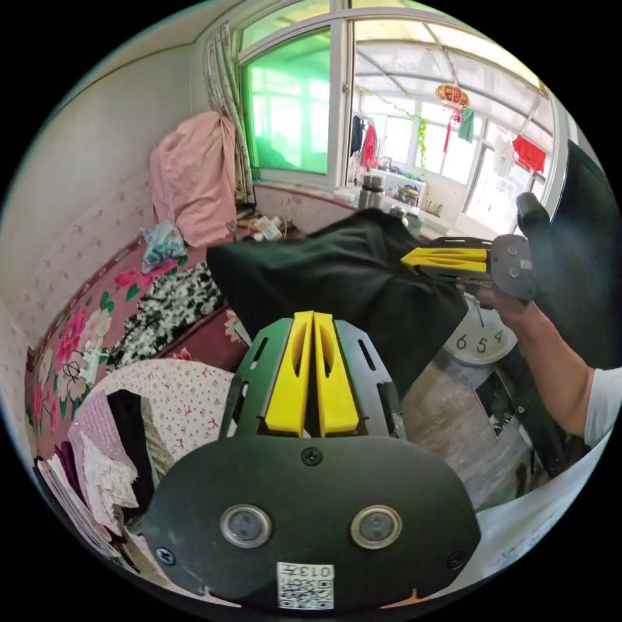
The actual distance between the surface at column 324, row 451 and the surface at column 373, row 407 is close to 2.8 cm.
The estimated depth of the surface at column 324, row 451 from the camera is 4.6 cm.
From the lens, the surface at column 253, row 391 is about 7.1 cm away.
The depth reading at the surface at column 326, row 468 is 4.2 cm.
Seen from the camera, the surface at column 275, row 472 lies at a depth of 4.0 cm.
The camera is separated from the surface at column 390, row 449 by 4.5 cm.
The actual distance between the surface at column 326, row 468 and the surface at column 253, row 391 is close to 4.3 cm.
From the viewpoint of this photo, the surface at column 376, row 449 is 4.6 cm away.
